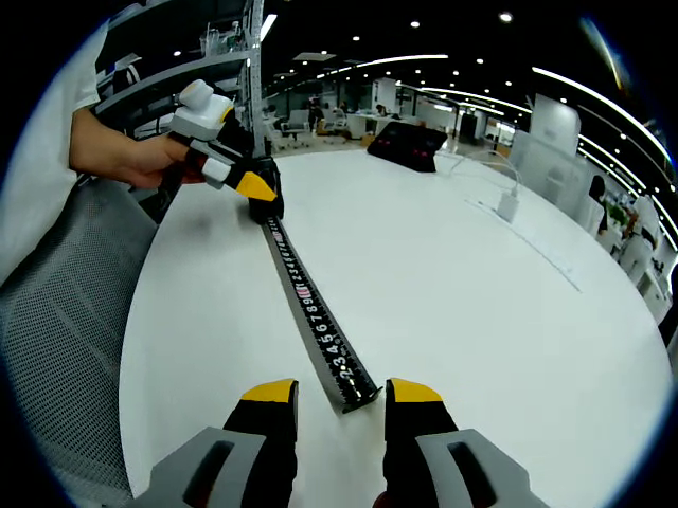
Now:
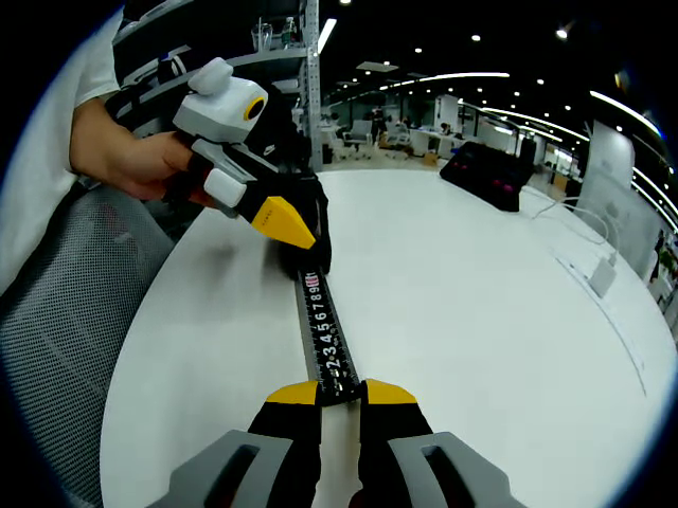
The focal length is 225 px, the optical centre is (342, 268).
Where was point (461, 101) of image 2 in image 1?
[399, 83]
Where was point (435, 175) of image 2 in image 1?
[364, 152]
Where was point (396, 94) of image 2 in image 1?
[333, 81]
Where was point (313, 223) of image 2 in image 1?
[272, 186]
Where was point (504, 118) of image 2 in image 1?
[443, 96]
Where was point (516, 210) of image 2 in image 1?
[433, 170]
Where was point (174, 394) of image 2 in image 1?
[187, 305]
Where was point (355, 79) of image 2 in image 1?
[292, 70]
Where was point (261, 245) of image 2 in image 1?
[233, 211]
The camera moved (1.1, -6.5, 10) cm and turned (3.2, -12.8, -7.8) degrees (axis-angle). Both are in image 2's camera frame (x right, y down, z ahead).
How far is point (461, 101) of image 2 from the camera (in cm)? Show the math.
Same point in image 1: (399, 83)
Lens distortion: too large to triangulate
Estimated depth ≈ 387.8 cm
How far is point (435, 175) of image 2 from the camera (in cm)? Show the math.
Same point in image 1: (364, 152)
Lens distortion: too large to triangulate
Estimated depth ≈ 59.6 cm
